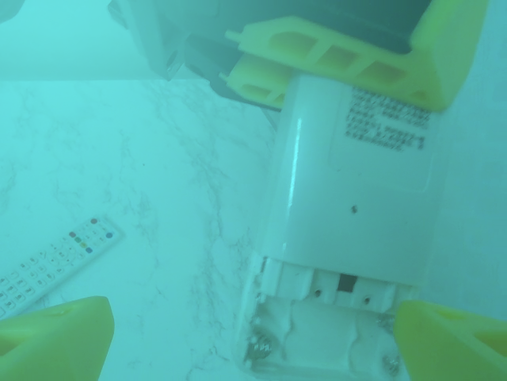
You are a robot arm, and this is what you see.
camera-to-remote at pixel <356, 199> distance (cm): 8
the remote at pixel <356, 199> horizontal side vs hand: right
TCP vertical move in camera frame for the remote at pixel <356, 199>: up
